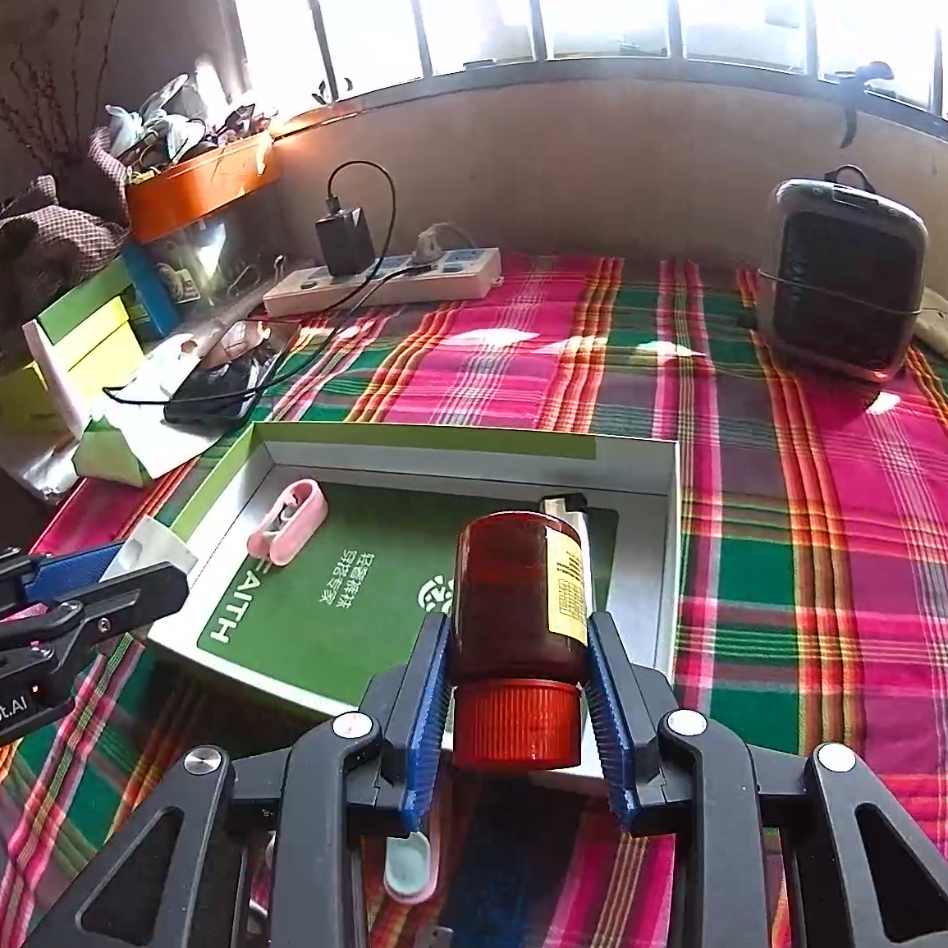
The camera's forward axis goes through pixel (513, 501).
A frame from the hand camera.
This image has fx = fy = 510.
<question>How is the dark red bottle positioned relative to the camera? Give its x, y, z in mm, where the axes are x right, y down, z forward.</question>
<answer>(1, 33, 99)</answer>
